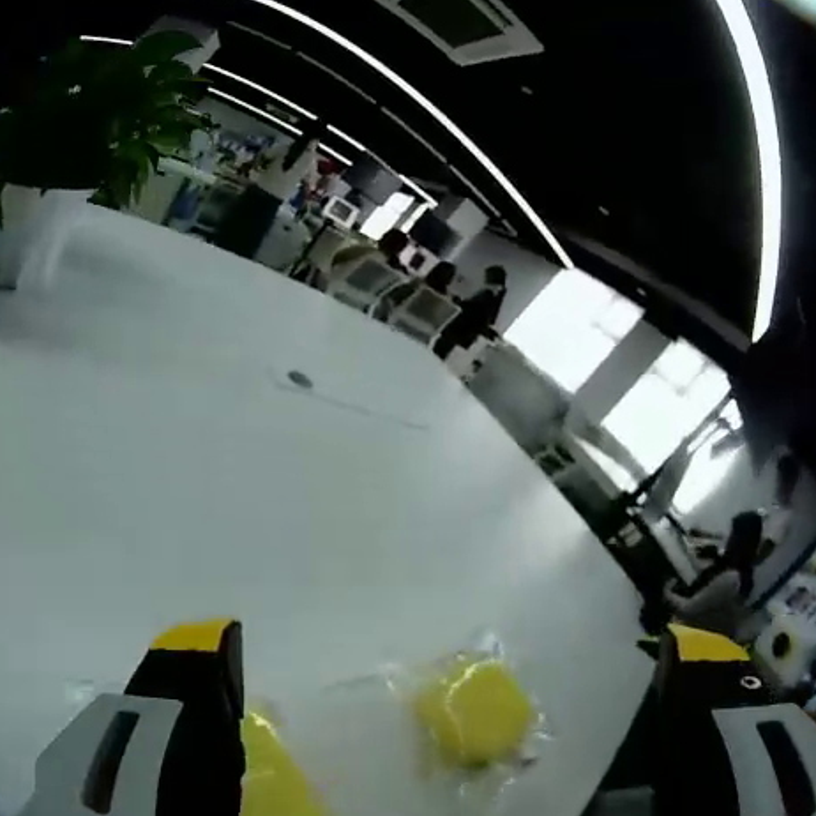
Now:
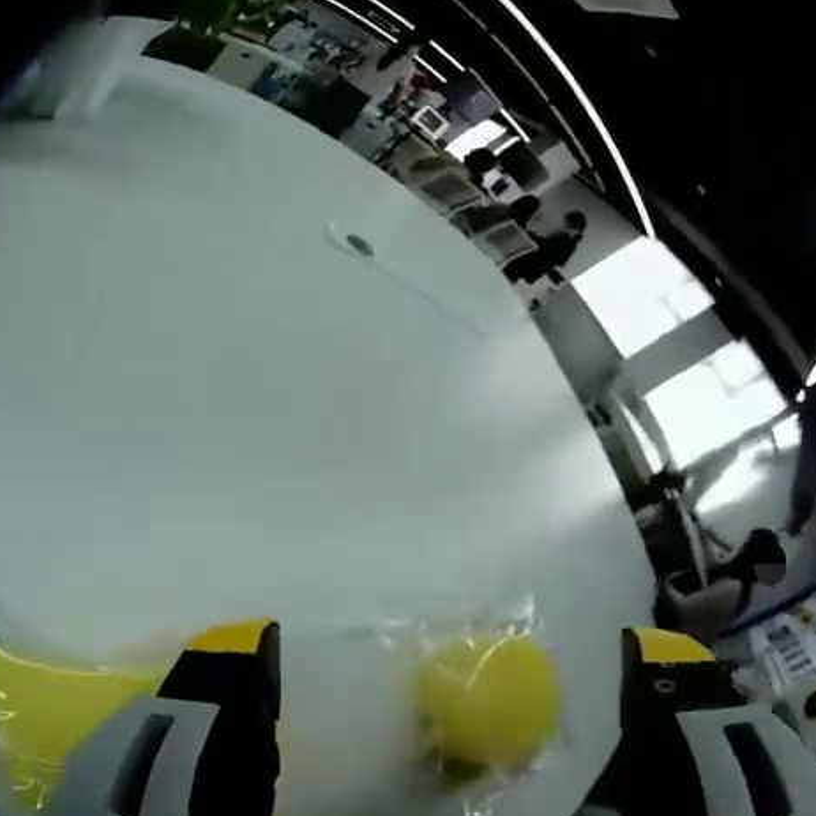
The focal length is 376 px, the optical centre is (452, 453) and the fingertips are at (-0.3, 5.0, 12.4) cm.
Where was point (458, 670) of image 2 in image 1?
[438, 694]
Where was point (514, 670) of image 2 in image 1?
[485, 687]
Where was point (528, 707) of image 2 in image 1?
[502, 711]
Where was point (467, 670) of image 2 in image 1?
[445, 693]
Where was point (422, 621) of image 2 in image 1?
[411, 665]
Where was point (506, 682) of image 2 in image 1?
[478, 694]
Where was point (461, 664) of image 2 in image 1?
[441, 690]
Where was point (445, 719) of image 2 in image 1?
[438, 733]
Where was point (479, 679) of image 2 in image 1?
[455, 698]
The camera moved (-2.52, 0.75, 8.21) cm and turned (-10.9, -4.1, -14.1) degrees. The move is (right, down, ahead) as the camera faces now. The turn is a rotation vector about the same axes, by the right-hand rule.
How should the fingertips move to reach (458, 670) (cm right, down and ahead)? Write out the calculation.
Same point in image 1: (438, 694)
Lens distortion: too large to triangulate
Estimated depth ≈ 15.6 cm
Right of the camera ≈ 0.3 cm
Down from the camera ≈ 10.2 cm
From the fingertips = (right, down, depth) − fingertips = (0.3, 10.2, 15.6) − (-0.3, 5.0, 12.4) = (0.6, 5.2, 3.2) cm
Between the fingers? no
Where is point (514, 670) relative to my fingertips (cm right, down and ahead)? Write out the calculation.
Same point in image 1: (485, 687)
Lens distortion: too large to triangulate
Estimated depth ≈ 16.9 cm
Right of the camera ≈ 3.3 cm
Down from the camera ≈ 11.2 cm
From the fingertips = (right, down, depth) − fingertips = (3.3, 11.2, 16.9) − (-0.3, 5.0, 12.4) = (3.6, 6.2, 4.5) cm
Between the fingers? no
